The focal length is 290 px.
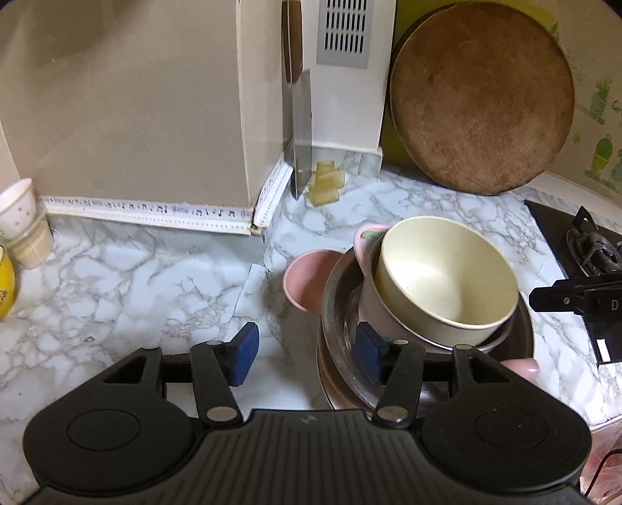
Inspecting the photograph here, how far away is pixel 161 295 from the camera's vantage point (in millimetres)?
310

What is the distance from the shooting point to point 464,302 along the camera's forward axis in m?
0.217

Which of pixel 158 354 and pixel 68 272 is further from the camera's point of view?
pixel 68 272

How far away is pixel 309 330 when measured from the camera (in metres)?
0.288

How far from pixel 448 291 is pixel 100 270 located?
0.421 metres

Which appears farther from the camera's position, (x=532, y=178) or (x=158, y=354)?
(x=532, y=178)

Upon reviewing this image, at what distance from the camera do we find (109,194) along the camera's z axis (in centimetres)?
32.0

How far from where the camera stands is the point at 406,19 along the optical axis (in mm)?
347

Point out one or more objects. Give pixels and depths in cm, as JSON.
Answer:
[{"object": "counter", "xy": [116, 280], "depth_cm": 32.1}, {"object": "cream bowl", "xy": [446, 280], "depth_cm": 23.5}]

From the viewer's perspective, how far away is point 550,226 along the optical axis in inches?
17.36

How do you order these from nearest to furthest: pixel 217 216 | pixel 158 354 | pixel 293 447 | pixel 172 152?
1. pixel 293 447
2. pixel 158 354
3. pixel 172 152
4. pixel 217 216

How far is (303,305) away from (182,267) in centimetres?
18.3

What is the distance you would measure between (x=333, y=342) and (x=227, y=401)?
137 mm

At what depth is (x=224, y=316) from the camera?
0.295 m

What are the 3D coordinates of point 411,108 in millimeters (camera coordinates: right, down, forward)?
(166, -239, 400)

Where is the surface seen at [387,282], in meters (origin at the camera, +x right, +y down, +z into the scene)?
(0.048, 0.015, 0.171)

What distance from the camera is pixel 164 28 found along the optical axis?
0.170m

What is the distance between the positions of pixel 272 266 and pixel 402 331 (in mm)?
211
